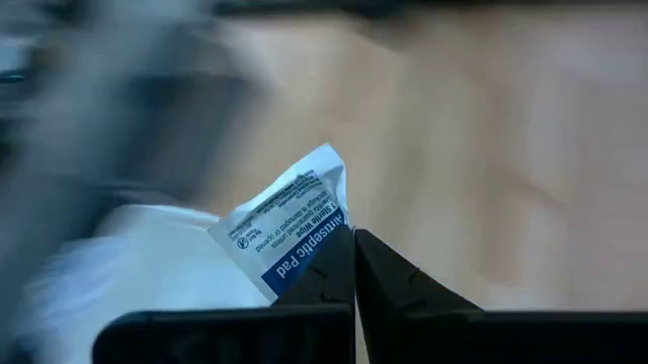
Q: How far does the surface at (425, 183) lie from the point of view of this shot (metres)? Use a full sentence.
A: The range from the camera to the surface at (425, 183) is 0.283 metres.
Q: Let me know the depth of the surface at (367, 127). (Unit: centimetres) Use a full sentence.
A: The surface at (367, 127) has a depth from the camera of 32.3 centimetres.
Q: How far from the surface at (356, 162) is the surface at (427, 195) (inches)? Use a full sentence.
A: In the real scene, the surface at (427, 195) and the surface at (356, 162) are separated by 2.9 inches, point to point.
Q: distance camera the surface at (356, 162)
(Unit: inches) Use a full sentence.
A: The surface at (356, 162) has a depth from the camera of 12.3 inches.
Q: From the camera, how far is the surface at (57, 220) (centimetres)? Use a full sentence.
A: Measured from the camera, the surface at (57, 220) is 33.7 centimetres away.
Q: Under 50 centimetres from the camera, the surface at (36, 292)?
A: yes
